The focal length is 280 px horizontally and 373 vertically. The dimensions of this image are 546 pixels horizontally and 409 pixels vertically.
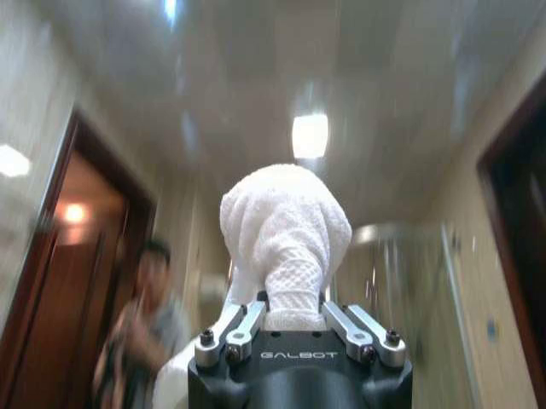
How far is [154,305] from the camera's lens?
1.272m

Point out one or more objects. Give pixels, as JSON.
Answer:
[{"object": "towel", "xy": [287, 231]}]

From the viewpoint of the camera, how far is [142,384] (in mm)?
1127

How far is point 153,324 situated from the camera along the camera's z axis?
1.248m

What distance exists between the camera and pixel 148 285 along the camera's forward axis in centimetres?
126.5
